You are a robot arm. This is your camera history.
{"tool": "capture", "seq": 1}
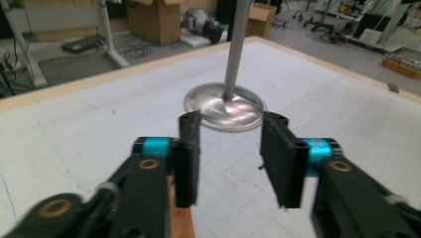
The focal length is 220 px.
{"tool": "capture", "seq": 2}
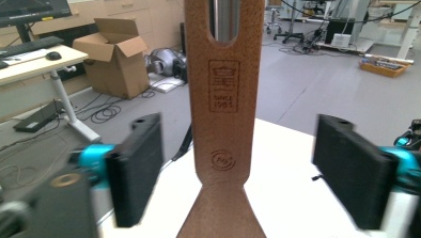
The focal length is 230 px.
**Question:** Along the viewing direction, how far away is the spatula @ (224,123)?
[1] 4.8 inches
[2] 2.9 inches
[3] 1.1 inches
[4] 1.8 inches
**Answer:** 2

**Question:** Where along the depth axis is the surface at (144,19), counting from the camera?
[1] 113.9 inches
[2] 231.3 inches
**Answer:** 1

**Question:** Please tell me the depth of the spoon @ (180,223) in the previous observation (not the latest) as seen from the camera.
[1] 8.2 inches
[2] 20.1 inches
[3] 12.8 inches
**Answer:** 1

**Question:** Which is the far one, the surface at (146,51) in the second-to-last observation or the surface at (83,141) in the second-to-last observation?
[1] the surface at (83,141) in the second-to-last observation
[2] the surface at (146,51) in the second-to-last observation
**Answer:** 2

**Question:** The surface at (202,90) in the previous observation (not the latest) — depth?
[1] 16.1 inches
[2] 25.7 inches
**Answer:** 1

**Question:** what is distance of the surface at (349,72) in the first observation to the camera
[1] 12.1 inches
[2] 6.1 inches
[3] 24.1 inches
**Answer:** 3

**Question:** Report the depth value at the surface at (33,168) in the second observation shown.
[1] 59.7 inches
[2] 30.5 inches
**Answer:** 1

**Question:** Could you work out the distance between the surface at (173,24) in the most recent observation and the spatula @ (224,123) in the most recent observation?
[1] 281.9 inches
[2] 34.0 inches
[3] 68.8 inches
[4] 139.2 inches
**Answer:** 4

